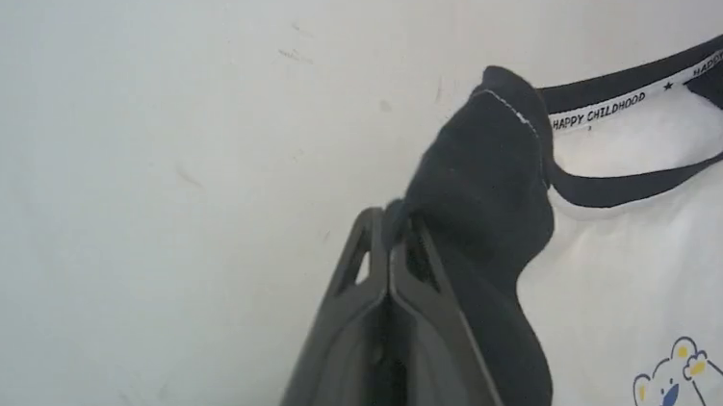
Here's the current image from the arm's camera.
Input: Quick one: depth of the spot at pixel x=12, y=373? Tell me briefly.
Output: Approximately 47.8 cm.
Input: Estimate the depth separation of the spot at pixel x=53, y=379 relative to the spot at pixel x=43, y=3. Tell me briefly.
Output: Just about 14.8 cm.
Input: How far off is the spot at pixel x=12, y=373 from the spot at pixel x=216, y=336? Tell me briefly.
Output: I get 18.0 cm.
